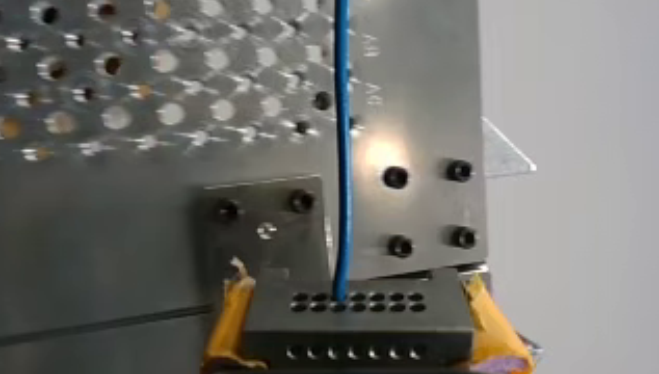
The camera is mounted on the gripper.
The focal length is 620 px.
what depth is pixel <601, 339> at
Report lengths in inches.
Roughly 13.6 inches from the viewpoint.

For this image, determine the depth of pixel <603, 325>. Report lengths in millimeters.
The camera is 346 millimeters from pixel <603, 325>.

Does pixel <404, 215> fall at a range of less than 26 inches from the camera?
yes

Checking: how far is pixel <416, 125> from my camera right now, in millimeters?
270 millimeters.

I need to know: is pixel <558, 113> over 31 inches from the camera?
no

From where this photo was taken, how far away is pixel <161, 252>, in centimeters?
About 25.1 centimeters from the camera.

